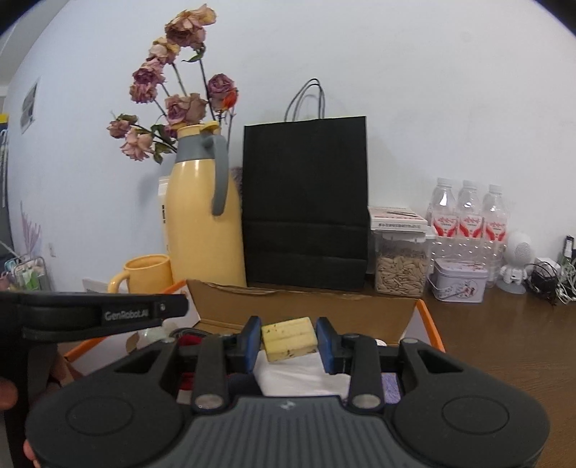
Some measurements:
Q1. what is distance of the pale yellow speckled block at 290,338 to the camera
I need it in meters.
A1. roughly 0.136 m

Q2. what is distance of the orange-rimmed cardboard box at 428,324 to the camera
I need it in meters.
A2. roughly 0.241 m

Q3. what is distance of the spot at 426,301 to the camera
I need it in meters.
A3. roughly 0.444 m

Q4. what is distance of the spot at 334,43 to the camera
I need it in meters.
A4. roughly 0.469 m

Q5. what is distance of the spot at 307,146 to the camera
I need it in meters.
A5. roughly 0.473 m

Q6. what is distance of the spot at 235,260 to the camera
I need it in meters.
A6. roughly 0.468 m

